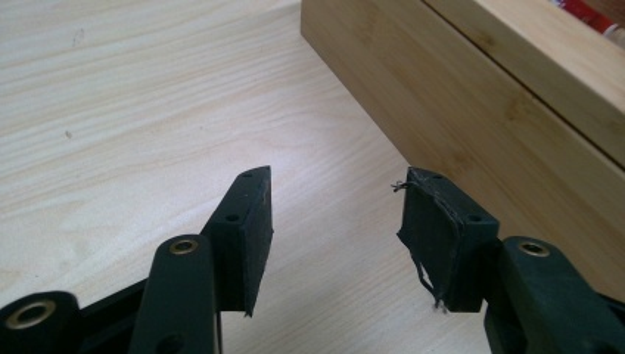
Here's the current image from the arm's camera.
Which is further off, the spot at pixel column 482, row 133 or the spot at pixel column 165, row 65? -> spot at pixel column 165, row 65
Estimate how far the spot at pixel column 183, row 334 lies from the spot at pixel column 248, row 126 in the physical scene. Report lengths in metres. Just the number. -> 0.143
From where this photo was taken, how far away is the spot at pixel column 248, row 126? Report lengths in metres. Just the number. -> 0.180
